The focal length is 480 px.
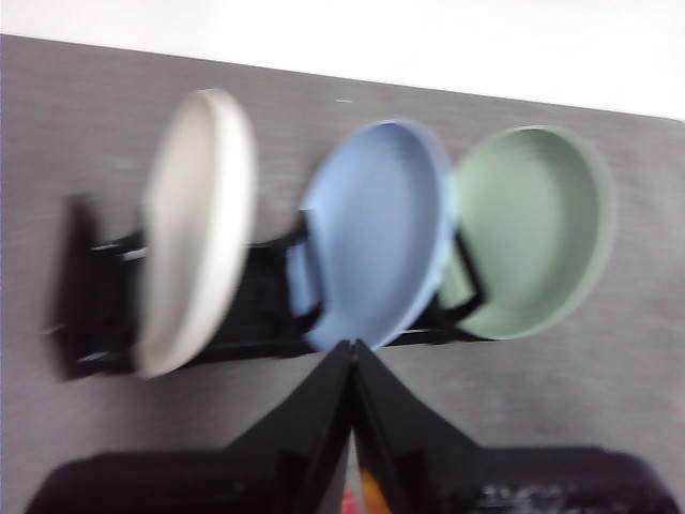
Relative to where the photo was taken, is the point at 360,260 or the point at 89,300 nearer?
the point at 89,300

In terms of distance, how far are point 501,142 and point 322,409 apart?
439mm

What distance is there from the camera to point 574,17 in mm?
704

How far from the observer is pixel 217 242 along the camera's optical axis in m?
0.278

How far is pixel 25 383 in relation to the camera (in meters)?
0.364

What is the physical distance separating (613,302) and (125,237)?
55.6cm

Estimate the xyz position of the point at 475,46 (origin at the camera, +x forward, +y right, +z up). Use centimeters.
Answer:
(71.7, 18.4, 31.0)

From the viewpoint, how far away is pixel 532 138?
457 mm

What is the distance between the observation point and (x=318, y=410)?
9.1 centimetres

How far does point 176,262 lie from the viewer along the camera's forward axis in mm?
356

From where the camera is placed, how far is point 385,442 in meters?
0.080

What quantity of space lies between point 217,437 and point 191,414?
0.091 ft

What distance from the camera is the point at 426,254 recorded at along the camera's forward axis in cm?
35.2

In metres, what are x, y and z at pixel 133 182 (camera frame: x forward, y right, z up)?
(0.499, -0.222, 0.077)

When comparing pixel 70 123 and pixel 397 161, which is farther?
pixel 70 123

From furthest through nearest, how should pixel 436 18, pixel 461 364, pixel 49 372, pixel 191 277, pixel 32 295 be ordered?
pixel 436 18
pixel 461 364
pixel 32 295
pixel 49 372
pixel 191 277

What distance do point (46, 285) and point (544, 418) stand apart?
0.470m

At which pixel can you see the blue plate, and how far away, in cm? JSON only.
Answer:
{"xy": [377, 229], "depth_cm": 42.9}
